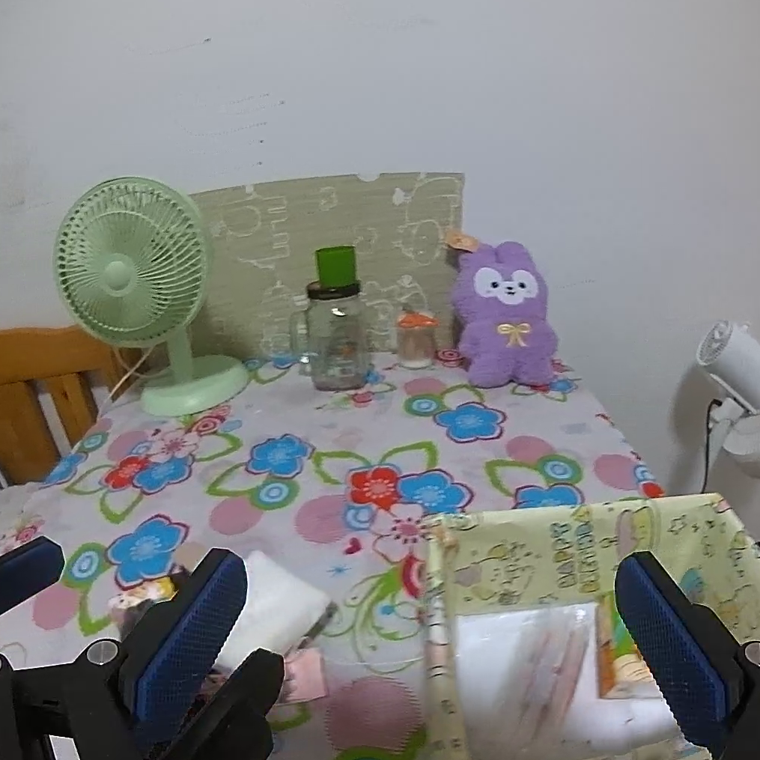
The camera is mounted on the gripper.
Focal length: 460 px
Q: Which way should the purple plush slide to get farther from the centre of the photo, left or right?
A: right
Q: If you were moving the purple plush instead, would you move it right or left, as the camera sees it, to put it dead centre?
A: left
